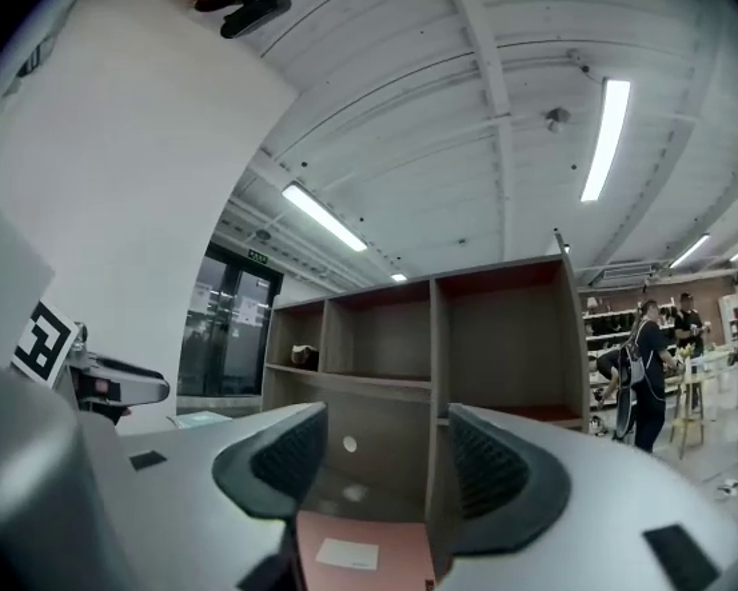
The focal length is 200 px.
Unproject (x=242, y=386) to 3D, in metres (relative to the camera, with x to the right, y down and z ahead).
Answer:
(-2.232, 1.548, 3.039)

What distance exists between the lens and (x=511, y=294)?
0.413 m

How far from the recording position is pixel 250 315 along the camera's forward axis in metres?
3.426

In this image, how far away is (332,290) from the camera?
475.2 cm

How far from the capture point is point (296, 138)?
1.596 m

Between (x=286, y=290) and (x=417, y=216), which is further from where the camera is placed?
(x=286, y=290)

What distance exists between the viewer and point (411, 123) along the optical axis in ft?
4.612

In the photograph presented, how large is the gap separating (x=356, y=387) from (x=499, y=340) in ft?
1.372

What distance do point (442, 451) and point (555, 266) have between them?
1.401ft

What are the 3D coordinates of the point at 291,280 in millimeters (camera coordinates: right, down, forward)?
(-1668, -323, 4237)

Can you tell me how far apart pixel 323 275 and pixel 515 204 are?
12.405 feet

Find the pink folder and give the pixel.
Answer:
(355,587)

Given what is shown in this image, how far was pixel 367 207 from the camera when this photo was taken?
2.496 meters

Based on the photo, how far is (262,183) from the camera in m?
2.143

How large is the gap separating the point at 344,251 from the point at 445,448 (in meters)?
3.437

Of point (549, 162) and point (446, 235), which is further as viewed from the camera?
point (446, 235)

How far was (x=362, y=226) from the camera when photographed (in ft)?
9.403
